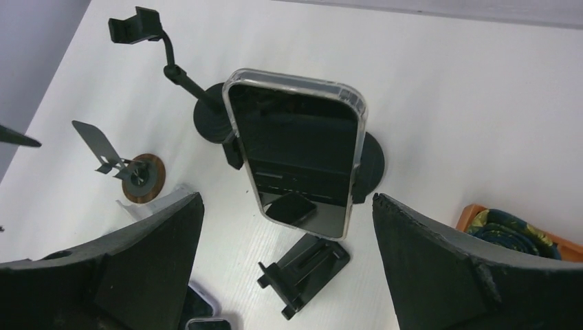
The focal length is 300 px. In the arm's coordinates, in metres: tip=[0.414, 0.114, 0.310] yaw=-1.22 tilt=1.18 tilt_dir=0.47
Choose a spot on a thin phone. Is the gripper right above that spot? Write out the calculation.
Thin phone: pixel (296, 115)
Going straight down, the gripper lands at: (316, 216)
Offset right in the picture: about 0.008 m, ignoring height (the point only appears left of the landing spot because of the viewpoint)
Offset up in the picture: about 0.042 m
Picture right, in the arm's axes = (cos(yaw), sin(yaw)) = (cos(-1.22), sin(-1.22)) = (0.344, -0.939)
Picture up, in the arm's axes = (-sin(yaw), cos(yaw)) = (0.939, 0.344)
Move = offset right * picture right + offset up * picture up = 0.008 * (0.344, -0.939) + 0.042 * (0.939, 0.344) = (0.042, 0.007) m
Goal = tip + move = (0.414, 0.114) + (0.042, 0.007) = (0.456, 0.121) m
Length of the move = sqrt(0.042^2 + 0.007^2) = 0.043 m
Lined up (within 0.02 m)? 0.043 >= 0.02, so no
